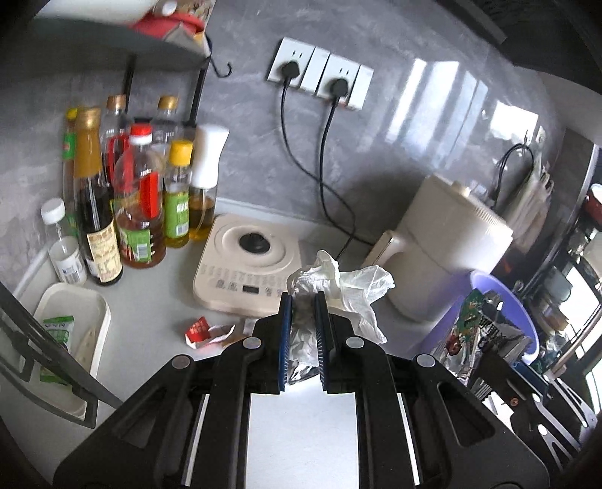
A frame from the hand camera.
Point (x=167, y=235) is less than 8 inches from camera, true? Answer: No
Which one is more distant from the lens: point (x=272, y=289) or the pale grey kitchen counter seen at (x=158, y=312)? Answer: point (x=272, y=289)
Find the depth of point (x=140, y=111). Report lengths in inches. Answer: 12.2
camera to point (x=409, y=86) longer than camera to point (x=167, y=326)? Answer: Yes
